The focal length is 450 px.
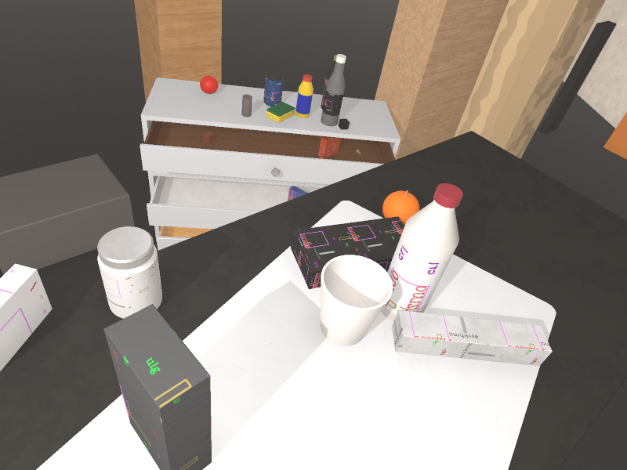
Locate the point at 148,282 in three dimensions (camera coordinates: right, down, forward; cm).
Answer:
(-19.7, 5.6, 53.5)

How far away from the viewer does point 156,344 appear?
0.356 meters

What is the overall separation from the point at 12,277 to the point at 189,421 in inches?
11.38

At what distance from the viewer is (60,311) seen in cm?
56.2

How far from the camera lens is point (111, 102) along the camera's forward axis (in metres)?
2.532

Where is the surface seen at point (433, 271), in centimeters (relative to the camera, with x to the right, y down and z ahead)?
(14.8, 4.5, 55.4)

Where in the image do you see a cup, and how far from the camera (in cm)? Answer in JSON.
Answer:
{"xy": [355, 291], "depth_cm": 60.6}

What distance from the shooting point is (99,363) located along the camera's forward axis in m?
0.519

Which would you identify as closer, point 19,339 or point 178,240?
point 19,339

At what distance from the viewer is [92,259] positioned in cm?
167.7

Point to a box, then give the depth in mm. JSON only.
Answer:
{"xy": [163, 390], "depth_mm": 330}

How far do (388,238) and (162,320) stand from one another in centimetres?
40.8

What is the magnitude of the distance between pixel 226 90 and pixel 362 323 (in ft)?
4.306

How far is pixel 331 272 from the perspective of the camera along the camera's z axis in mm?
577

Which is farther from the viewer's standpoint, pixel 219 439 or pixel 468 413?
pixel 468 413

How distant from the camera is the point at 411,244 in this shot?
1.776ft

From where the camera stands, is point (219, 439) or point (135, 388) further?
point (219, 439)

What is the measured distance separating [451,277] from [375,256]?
14.1 cm

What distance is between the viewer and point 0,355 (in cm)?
48.8
